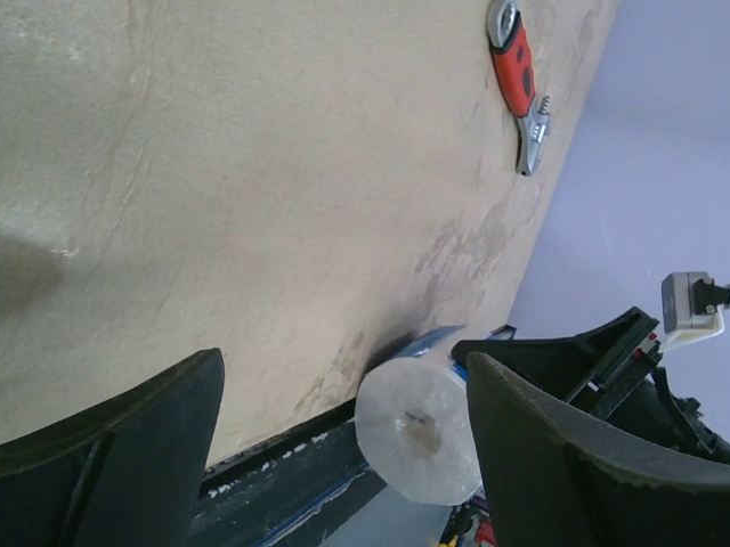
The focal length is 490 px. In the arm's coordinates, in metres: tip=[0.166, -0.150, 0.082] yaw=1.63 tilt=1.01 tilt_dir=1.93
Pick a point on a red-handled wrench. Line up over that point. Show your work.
Red-handled wrench: at (504, 22)
Going straight down, the gripper lands at: (171, 276)
Gap right in the picture ≈ 0.295 m
Gap up in the picture ≈ 0.063 m
Picture right, in the arm's axes = (cos(yaw), sin(yaw)) = (cos(1.63), sin(1.63)) = (-0.059, 0.998)
Picture up, in the arm's axes = (-sin(yaw), cos(yaw)) = (-0.998, -0.059)
Move = gap right × picture right + gap up × picture up = 0.295 × (-0.059, 0.998) + 0.063 × (-0.998, -0.059) = (-0.080, 0.291) m
Goal = tip + move = (0.166, -0.150) + (-0.080, 0.291) = (0.086, 0.141) m
Distance to move = √((-0.080)² + 0.291²) = 0.302 m
Lined up to begin with (within 0.02 m)? 0.302 ≥ 0.02, so no
